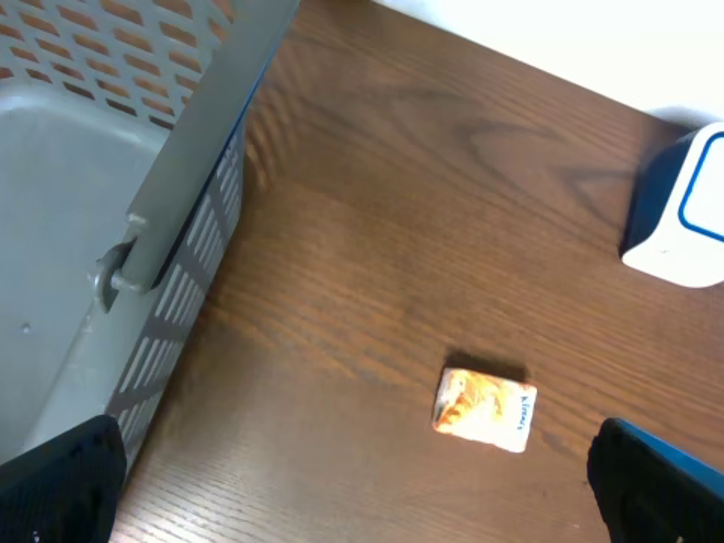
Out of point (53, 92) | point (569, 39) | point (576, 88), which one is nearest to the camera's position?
point (53, 92)

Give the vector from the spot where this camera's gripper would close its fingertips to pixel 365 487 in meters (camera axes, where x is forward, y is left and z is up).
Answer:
(0.305, -0.005, -0.144)

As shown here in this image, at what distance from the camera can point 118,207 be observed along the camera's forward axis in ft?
1.304

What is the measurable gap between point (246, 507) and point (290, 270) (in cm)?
19.5

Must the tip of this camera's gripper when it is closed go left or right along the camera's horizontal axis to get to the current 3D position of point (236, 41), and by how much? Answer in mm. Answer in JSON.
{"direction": "left", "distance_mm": 42}

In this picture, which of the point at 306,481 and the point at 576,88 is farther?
the point at 576,88

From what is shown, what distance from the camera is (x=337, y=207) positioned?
446 millimetres

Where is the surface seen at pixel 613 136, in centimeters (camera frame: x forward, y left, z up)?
(49.7, -25.4, 13.7)

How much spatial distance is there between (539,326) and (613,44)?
26.2 cm

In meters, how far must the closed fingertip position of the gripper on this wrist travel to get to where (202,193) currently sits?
0.094

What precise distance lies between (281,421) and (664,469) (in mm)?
359

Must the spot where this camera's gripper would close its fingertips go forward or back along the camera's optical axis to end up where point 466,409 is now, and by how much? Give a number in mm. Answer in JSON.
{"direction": "forward", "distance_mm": 296}

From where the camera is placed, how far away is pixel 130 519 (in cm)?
37.3

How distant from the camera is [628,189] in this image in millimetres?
487

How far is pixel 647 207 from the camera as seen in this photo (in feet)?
1.470

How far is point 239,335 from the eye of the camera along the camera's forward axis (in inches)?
16.21

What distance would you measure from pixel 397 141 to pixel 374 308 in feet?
0.531

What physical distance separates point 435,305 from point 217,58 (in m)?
0.312

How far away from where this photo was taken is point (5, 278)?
0.375m

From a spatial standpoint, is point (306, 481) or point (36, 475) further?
point (306, 481)

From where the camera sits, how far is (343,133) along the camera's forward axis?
46.1 cm

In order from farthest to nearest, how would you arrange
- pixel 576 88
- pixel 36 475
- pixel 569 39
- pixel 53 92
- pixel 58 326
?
1. pixel 576 88
2. pixel 569 39
3. pixel 53 92
4. pixel 58 326
5. pixel 36 475

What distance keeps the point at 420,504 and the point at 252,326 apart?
203 mm

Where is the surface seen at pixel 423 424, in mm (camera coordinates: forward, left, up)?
(416, -52, -130)

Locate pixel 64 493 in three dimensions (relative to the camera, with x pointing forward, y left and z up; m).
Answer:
(0.079, 0.049, -0.037)

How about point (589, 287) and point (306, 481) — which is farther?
point (589, 287)

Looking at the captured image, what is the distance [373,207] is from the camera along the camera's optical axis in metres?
0.450
